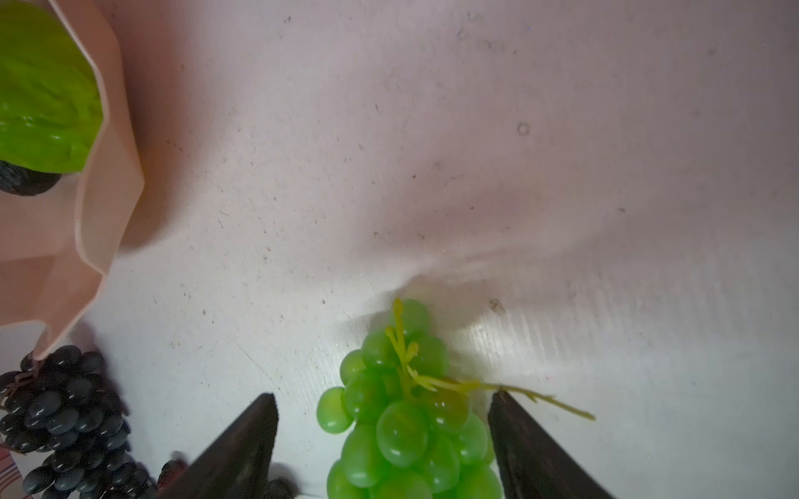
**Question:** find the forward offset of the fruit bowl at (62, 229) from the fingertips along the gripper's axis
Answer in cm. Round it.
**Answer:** That'd be 13 cm.

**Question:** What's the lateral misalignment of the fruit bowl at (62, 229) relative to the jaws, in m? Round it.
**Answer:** It comes to 0.23 m to the left.

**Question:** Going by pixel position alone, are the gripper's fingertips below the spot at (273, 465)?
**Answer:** No.

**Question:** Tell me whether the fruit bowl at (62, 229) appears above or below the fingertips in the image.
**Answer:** In the image, the fruit bowl at (62, 229) is above the fingertips.

